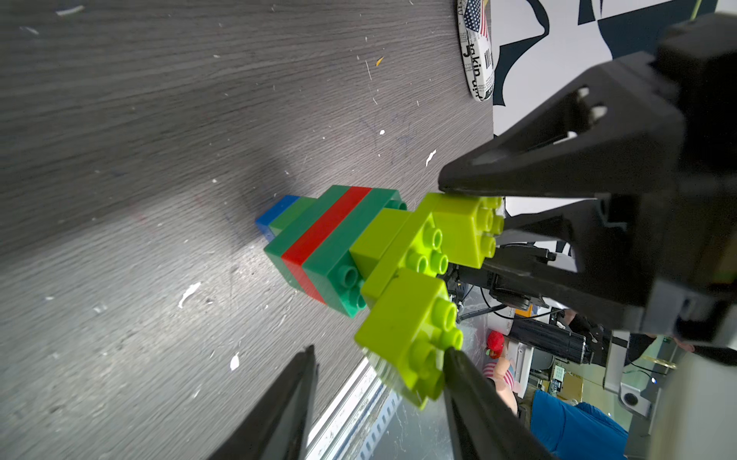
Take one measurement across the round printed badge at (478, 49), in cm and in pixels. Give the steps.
True size ~ 4.5 cm
Edges: (460, 51), (491, 49)
Size in the image = sqrt((491 - 460)**2 + (51 - 49)**2) = 31 px
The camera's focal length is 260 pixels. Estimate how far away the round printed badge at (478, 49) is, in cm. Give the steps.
Distance = focal length * true size / size in the image = 260 * 4.5 / 31 = 37.7 cm
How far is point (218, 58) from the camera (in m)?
0.152
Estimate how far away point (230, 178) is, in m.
0.165
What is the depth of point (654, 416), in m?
0.542
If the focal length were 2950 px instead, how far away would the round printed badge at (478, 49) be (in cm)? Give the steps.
Distance = focal length * true size / size in the image = 2950 * 4.5 / 31 = 428.2 cm
